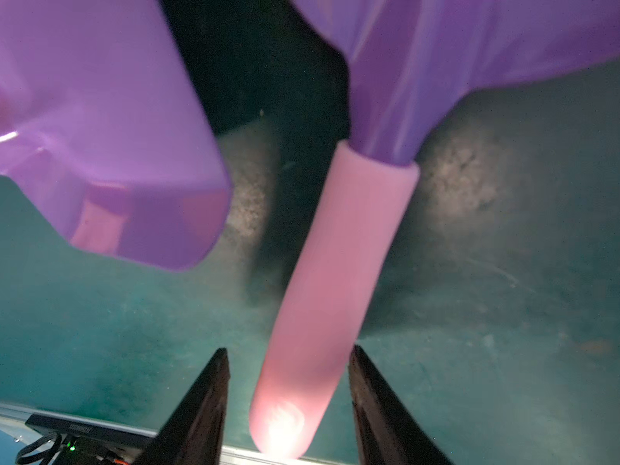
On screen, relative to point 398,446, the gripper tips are higher.
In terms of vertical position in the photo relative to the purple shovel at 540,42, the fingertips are further down.
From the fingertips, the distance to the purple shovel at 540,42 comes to 104 mm.
